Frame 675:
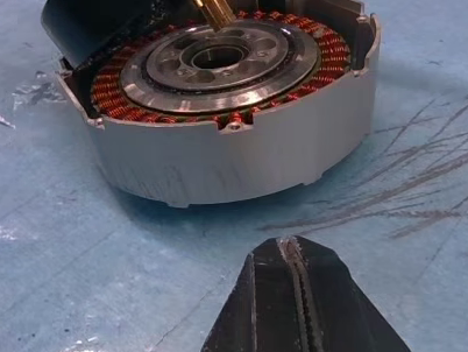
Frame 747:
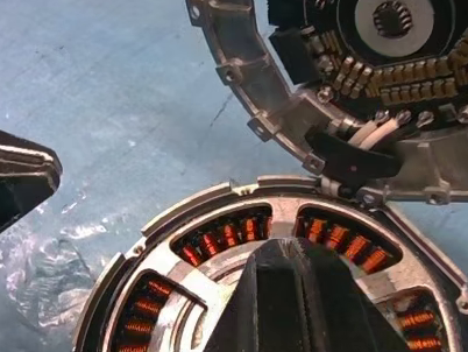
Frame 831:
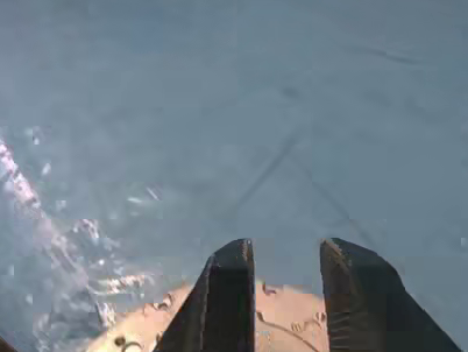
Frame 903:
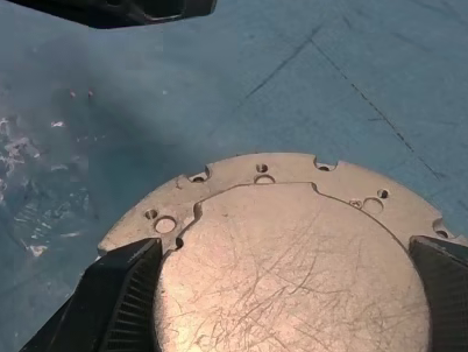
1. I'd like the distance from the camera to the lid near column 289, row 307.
8.9 centimetres.
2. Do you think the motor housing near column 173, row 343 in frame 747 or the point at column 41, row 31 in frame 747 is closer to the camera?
The motor housing near column 173, row 343 in frame 747.
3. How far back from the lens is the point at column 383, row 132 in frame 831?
26.6 centimetres.
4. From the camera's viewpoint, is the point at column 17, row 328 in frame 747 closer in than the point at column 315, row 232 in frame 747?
No.
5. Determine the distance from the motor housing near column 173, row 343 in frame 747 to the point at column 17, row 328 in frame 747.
7.1 centimetres.
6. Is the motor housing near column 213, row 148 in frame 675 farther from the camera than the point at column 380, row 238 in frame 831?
No.
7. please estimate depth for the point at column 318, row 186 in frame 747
12.7 centimetres.
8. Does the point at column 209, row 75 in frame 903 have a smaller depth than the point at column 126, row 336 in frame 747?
No.
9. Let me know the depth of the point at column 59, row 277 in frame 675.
12.0 centimetres.
